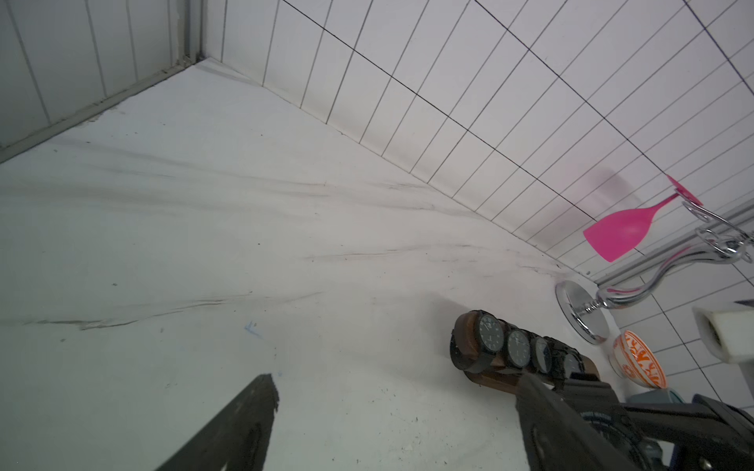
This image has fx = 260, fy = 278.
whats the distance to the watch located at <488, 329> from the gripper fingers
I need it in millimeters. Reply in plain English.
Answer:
Straight-line range from the fingertips to the watch located at <488, 329>: 234 millimeters.
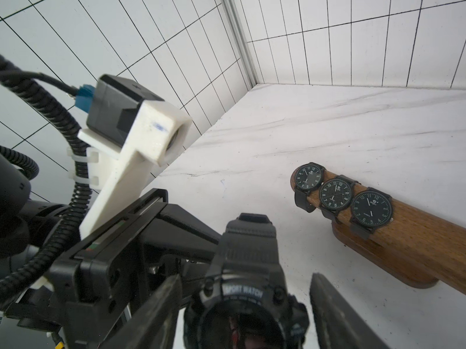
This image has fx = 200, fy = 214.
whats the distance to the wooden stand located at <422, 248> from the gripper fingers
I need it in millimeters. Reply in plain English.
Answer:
Straight-line range from the fingertips to the wooden stand located at <422, 248>: 201 millimeters.
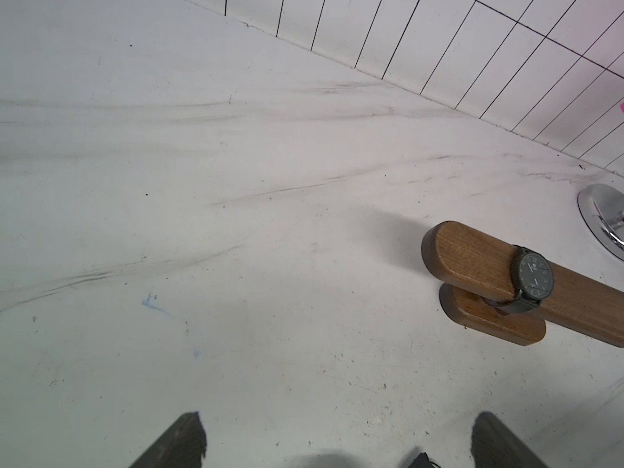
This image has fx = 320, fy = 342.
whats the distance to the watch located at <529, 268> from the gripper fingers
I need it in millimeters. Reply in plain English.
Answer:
Straight-line range from the fingertips to the watch located at <529, 268>: 249 millimeters.
